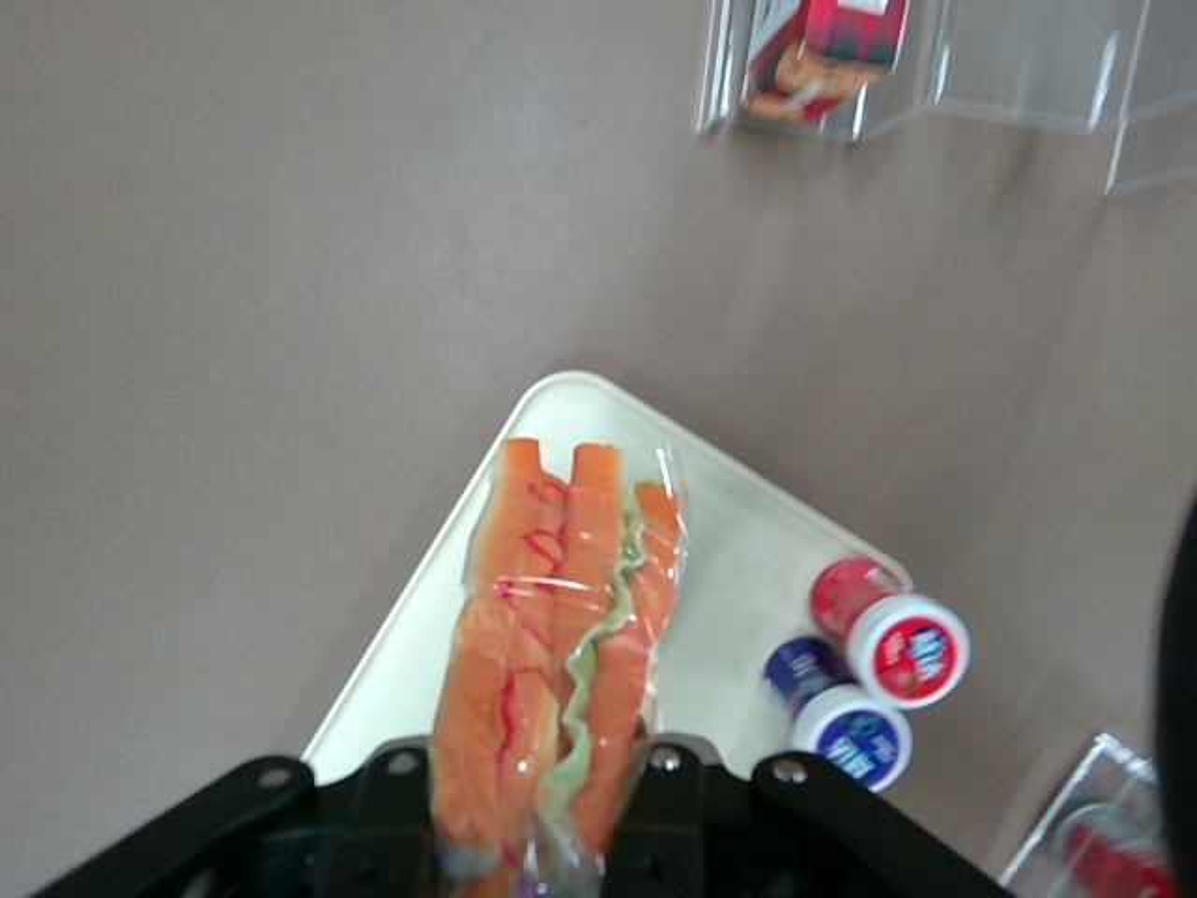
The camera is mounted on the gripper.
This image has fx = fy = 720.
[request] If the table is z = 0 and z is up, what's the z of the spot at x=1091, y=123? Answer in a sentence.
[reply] It's 0.0 in up.
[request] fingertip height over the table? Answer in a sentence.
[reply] I'd estimate 10.1 in.
